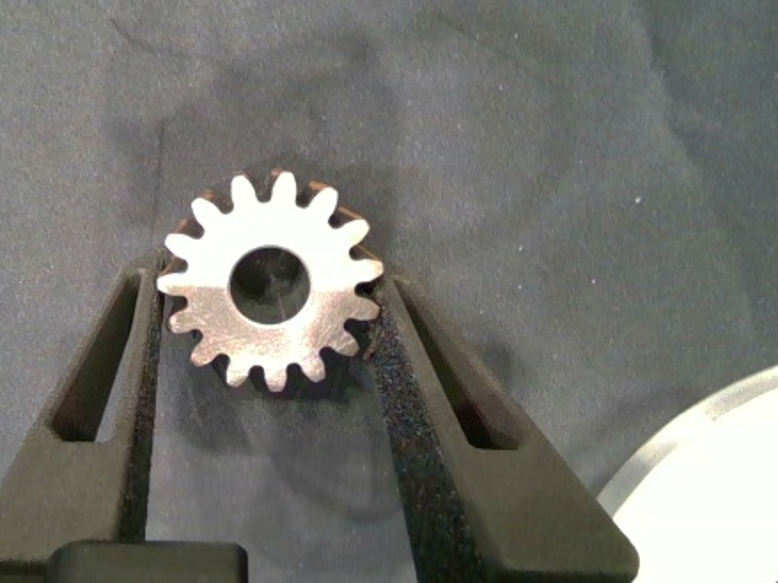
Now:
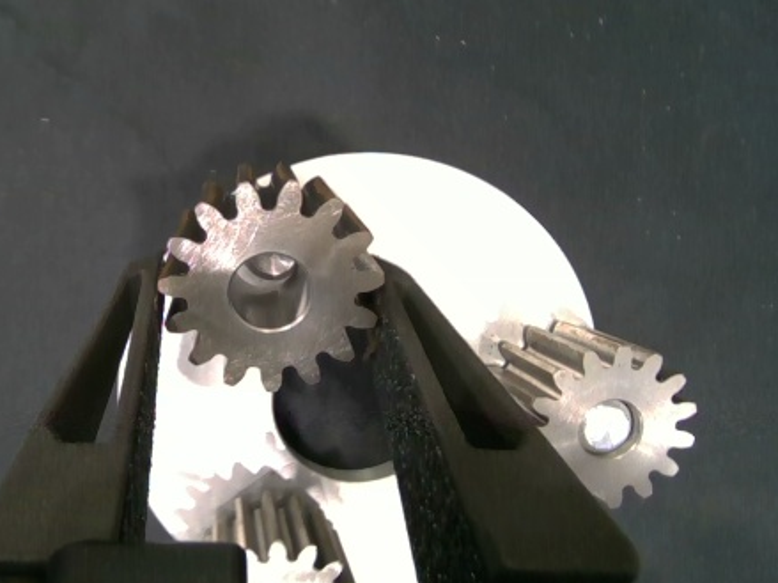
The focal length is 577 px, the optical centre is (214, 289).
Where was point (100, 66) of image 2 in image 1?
[741, 152]
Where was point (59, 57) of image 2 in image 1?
[698, 126]
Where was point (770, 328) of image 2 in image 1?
out of view
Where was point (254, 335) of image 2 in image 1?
moved
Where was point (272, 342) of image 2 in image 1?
moved
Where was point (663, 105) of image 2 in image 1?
out of view
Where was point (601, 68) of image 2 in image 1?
out of view
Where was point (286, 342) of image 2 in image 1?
moved
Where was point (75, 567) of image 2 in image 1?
on the gripper
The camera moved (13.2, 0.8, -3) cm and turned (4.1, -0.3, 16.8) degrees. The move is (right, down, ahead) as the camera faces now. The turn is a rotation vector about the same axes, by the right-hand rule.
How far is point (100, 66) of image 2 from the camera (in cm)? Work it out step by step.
In image 1: (741, 152)
Lens distortion: small
Without the rotation = (741, 152) rotated by (-4.1, 0.3, -16.8) degrees = (679, 51)
Shift in x = 679 - 100 = 579 px
Pixels from centre = 679 - 214 = 465 px
Depth = (focal length × move right - pixels from centre × move ahead) / shift = (577 × 13.2 - 465 × (-3)) / 579 = (7616.4 - (-1395)) / 579 = 9011.4 / 579 = 15.6 cm
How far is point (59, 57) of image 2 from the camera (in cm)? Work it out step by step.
In image 1: (698, 126)
Lens distortion: small
Without the rotation = (698, 126) rotated by (-4.1, 0.3, -16.8) degrees = (630, 39)
Shift in x = 630 - 59 = 571 px
Pixels from centre = 630 - 214 = 416 px
Depth = (focal length × move right - pixels from centre × move ahead) / shift = (577 × 13.2 - 416 × (-3)) / 571 = (7616.4 - (-1248)) / 571 = 8864.4 / 571 = 15.5 cm
